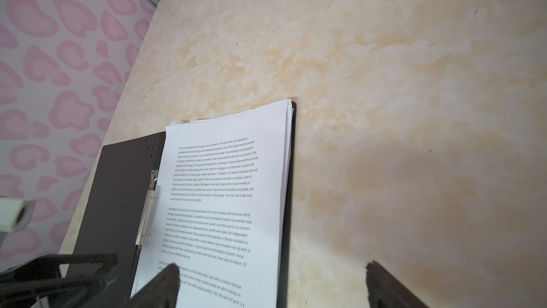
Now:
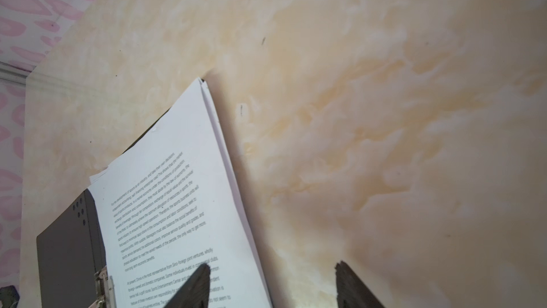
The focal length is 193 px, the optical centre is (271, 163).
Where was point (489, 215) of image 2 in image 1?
out of view
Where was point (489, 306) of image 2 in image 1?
out of view
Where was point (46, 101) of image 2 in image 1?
[184, 13]
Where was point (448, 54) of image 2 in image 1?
out of view
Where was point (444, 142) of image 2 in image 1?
out of view
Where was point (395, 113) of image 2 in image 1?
out of view
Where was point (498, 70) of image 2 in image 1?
out of view
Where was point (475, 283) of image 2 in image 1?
out of view
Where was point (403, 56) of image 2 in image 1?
out of view
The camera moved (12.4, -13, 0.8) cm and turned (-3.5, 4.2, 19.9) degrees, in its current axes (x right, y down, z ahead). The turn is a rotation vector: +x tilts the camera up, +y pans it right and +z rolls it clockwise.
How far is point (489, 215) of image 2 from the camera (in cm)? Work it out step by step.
Same point in image 1: out of view, so can't triangulate
Depth by eye ≈ 8.1 cm
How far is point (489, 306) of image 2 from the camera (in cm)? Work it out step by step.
Same point in image 1: out of view, so can't triangulate
Depth by eye ≈ 8.0 cm
